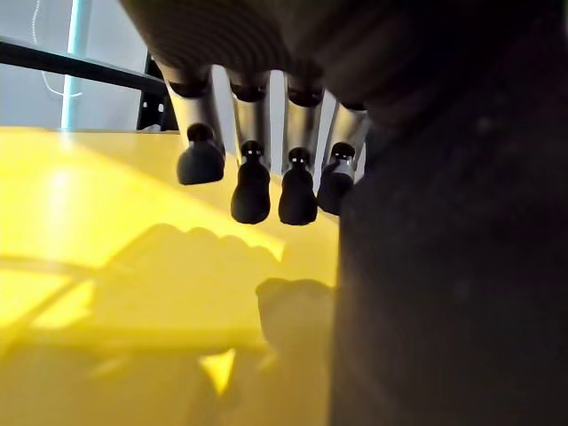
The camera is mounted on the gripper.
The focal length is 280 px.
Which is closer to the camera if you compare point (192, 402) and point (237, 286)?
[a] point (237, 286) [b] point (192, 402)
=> b
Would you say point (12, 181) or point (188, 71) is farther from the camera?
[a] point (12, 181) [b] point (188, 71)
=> a
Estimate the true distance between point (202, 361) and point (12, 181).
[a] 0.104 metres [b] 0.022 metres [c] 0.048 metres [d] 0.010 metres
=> a
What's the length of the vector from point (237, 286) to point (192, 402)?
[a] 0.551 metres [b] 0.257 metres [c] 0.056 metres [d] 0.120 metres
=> c
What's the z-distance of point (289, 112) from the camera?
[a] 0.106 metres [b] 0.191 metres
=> a
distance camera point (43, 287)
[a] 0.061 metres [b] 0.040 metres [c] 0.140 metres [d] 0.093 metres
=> d
